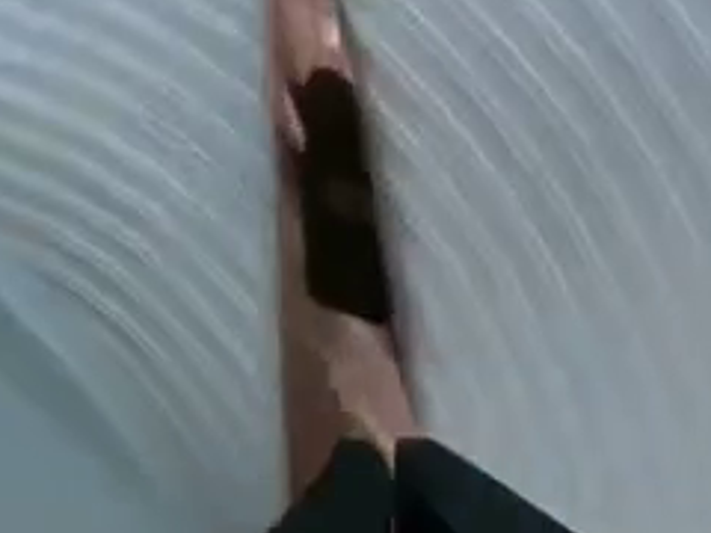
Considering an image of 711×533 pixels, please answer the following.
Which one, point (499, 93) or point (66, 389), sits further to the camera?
point (66, 389)

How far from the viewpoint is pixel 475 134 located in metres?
0.117

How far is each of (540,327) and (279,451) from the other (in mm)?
42

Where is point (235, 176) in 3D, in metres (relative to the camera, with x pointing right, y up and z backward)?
(-0.016, 0.012, -0.128)

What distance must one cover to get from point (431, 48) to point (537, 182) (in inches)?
0.80

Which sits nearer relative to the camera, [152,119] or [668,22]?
[668,22]

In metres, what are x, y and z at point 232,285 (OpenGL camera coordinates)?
(-0.017, -0.003, -0.133)

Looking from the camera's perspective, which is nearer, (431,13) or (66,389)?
(431,13)

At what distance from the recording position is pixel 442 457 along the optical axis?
0.324 feet

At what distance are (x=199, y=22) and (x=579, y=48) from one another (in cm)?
4.7

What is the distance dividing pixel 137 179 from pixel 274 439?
1.63 inches

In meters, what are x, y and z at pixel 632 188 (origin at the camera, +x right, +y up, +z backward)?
(0.032, 0.009, -0.113)

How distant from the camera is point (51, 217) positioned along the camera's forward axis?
13.9cm

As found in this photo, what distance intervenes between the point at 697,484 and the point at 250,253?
2.55 inches

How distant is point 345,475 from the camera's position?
0.093 m

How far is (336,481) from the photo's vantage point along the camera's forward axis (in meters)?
0.091

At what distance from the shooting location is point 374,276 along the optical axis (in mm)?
126

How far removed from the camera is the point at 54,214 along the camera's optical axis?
13.9 cm

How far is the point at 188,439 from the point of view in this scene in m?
0.142

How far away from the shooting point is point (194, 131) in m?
0.128

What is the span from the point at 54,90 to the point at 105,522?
6.8cm
